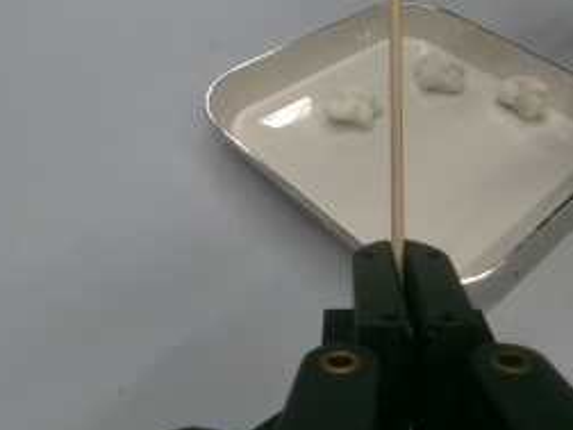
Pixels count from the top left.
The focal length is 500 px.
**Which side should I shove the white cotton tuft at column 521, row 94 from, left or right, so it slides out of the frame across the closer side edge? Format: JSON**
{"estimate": "left"}

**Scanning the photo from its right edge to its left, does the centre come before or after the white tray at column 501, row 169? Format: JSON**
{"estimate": "after"}

